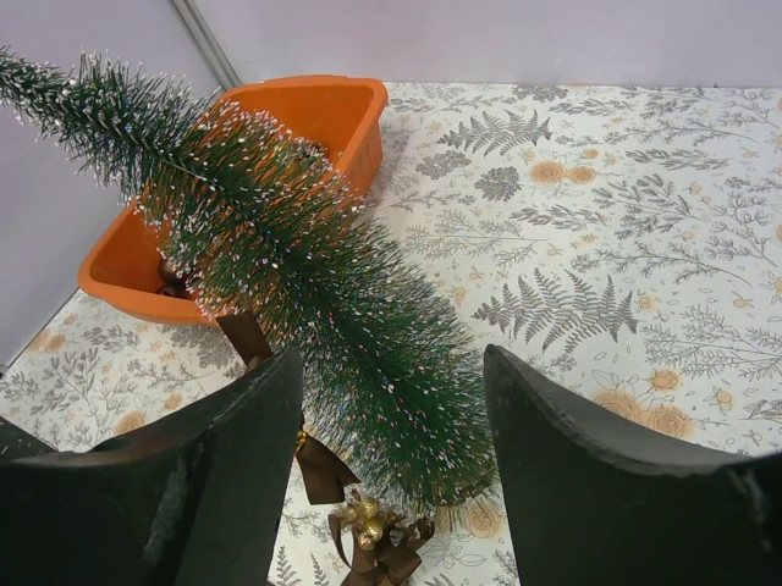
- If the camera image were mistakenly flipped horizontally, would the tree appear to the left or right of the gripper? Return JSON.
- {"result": "right"}
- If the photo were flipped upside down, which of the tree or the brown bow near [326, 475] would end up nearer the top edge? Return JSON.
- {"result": "the brown bow"}
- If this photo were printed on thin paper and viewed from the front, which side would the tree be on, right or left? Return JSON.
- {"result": "left"}
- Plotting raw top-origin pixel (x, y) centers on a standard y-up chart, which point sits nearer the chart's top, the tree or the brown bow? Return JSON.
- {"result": "the brown bow"}
